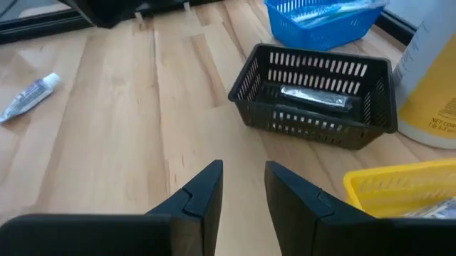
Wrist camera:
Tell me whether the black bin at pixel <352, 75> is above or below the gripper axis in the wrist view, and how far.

Up 19 mm.

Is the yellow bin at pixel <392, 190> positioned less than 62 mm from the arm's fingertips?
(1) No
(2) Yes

(1) No

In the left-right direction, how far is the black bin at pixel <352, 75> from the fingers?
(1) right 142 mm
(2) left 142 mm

(1) right 142 mm

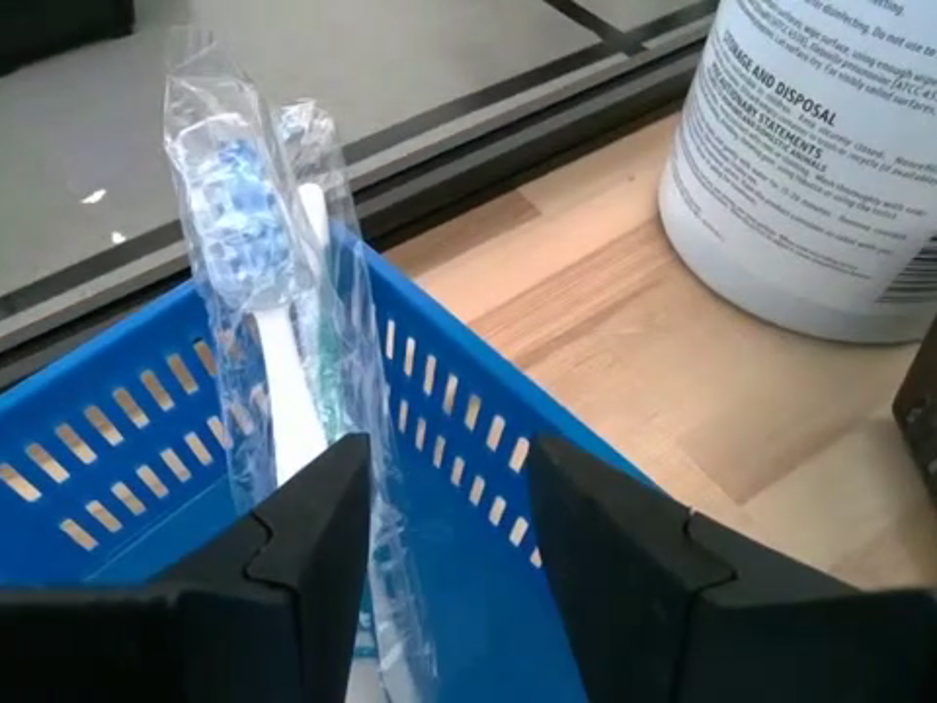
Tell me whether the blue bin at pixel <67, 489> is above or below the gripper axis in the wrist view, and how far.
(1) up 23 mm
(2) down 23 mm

(2) down 23 mm

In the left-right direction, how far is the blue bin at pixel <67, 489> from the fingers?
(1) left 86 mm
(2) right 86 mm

(1) left 86 mm

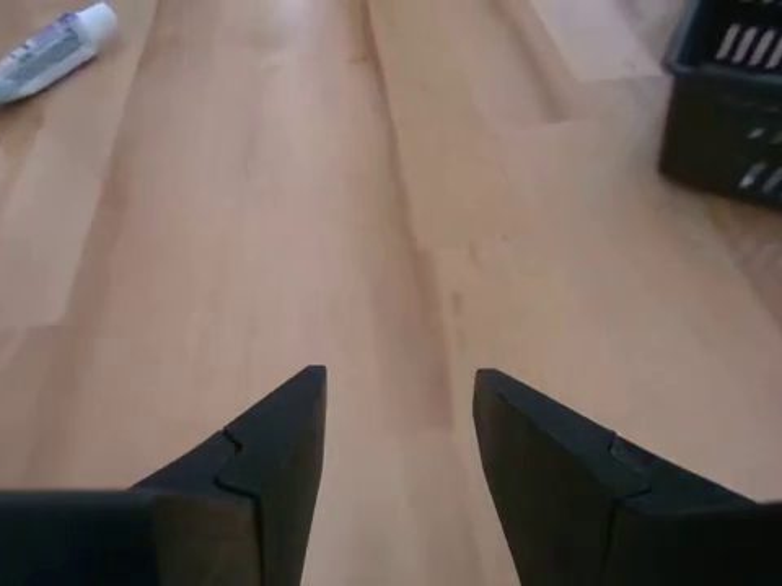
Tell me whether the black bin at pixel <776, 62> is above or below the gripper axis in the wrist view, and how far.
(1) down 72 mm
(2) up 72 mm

(2) up 72 mm

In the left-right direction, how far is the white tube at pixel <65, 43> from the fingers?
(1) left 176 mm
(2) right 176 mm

(1) left 176 mm

